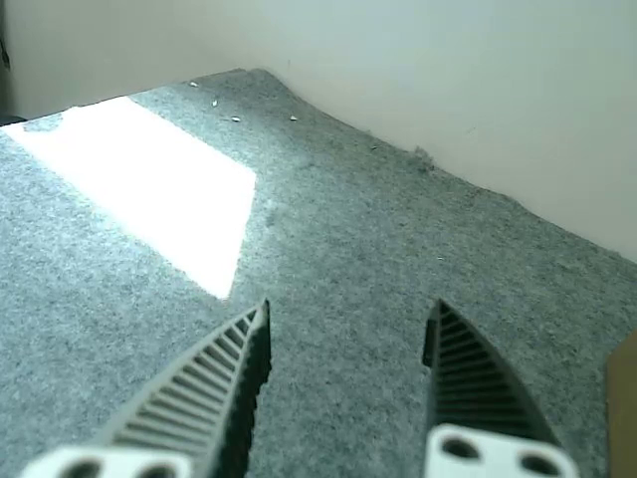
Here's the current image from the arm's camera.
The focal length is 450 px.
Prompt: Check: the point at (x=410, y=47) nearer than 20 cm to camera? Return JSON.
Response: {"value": false}

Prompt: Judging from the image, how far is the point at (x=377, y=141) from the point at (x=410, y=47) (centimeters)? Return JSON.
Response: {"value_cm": 10.1}

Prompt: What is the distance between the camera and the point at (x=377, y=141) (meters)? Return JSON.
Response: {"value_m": 0.486}

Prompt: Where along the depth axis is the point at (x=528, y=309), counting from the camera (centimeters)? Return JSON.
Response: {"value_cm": 34.3}

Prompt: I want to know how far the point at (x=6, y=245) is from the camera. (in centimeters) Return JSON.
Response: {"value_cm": 28.9}

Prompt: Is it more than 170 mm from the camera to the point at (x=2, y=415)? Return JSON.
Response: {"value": true}

